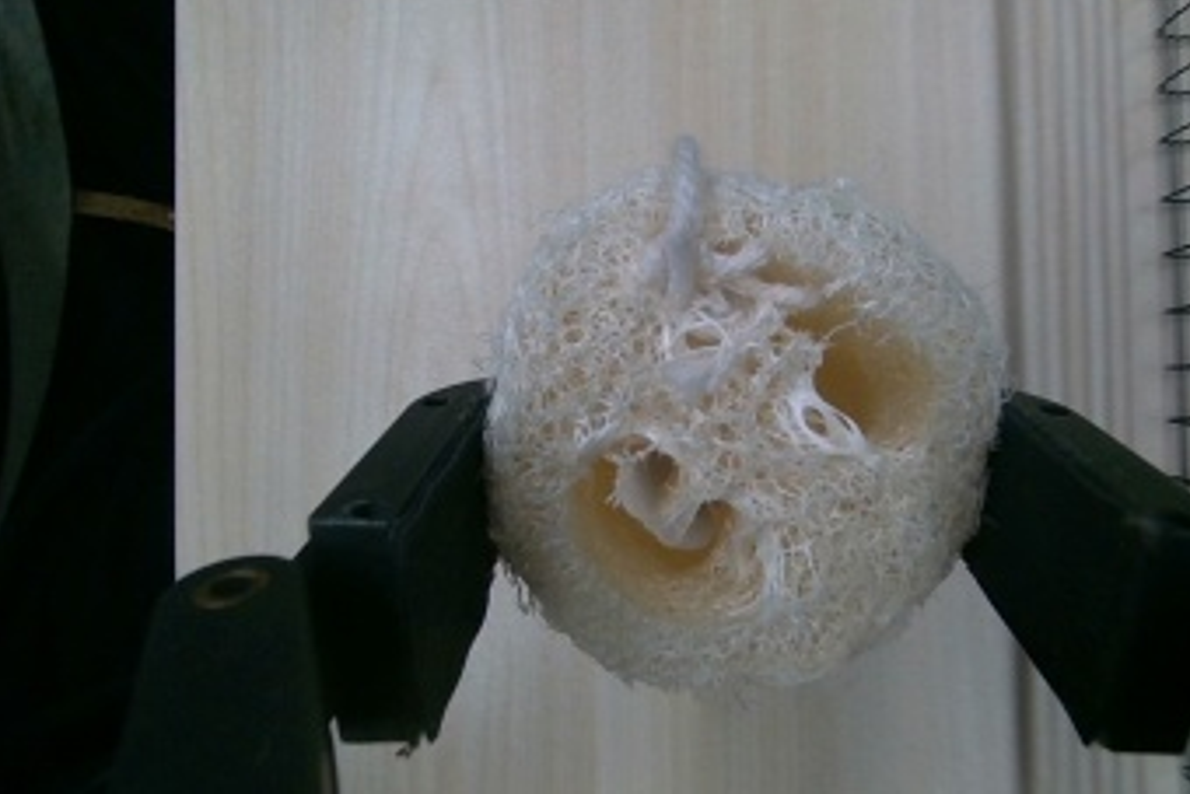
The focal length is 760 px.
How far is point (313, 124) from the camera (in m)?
0.193
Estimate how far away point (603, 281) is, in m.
0.069
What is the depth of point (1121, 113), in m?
0.181
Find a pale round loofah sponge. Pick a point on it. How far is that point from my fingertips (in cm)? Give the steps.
Where the fingertips would meet: pixel (717, 418), depth: about 11.2 cm
Pale round loofah sponge: pixel (747, 348), depth: about 6.9 cm
Forward = object depth - fingertip depth = 6.9 - 11.2 = -4.3 cm
Right of the fingertips: about -0.1 cm
Down from the fingertips: about -0.9 cm
Total distance = sqrt(forward^2 + right^2 + down^2) = sqrt((-4.3)^2 + (-0.1)^2 + (-0.9)^2) = 4.4 cm
